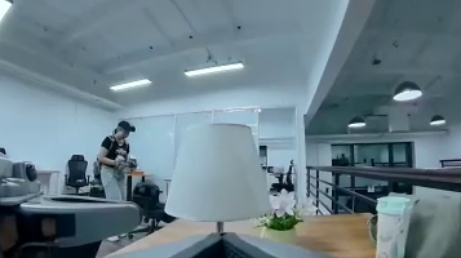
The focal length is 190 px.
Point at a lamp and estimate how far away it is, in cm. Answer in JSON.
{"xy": [216, 172], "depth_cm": 31.2}
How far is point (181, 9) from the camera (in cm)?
300.0
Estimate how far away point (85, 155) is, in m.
4.651
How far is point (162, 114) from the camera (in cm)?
498.1
